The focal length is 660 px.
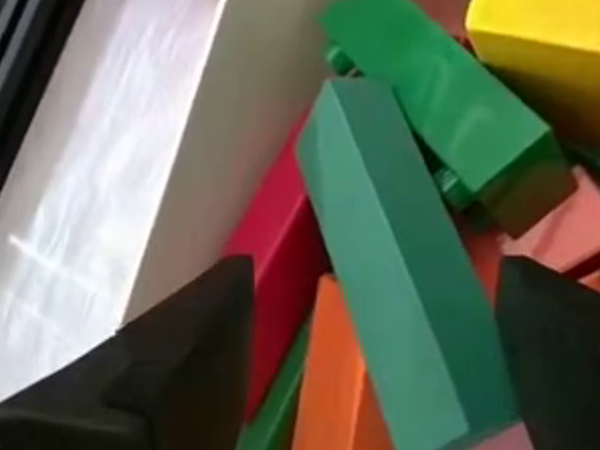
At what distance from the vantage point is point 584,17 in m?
0.11

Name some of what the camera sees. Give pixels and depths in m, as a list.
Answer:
- long green bar (407, 273): 0.115 m

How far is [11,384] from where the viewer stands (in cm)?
26.2

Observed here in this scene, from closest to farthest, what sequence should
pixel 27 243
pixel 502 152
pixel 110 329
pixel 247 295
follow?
pixel 247 295 → pixel 502 152 → pixel 110 329 → pixel 27 243

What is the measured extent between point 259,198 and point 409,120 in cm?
4.4

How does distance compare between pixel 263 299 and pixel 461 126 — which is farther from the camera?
pixel 263 299

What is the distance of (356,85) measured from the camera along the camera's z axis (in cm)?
13.5

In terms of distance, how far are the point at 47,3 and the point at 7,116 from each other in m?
0.05

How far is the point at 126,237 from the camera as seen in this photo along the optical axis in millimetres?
247

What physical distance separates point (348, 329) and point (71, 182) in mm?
161

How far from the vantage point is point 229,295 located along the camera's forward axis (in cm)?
8.9

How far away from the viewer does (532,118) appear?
0.12 meters

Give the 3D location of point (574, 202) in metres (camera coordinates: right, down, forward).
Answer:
(0.062, -0.005, 0.147)

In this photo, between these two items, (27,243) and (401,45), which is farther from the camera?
(27,243)

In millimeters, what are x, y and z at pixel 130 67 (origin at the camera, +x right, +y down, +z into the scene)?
(-68, -63, 258)

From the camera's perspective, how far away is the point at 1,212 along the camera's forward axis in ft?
0.91

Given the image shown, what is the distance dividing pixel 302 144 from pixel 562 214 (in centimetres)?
6.1

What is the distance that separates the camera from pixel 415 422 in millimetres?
115
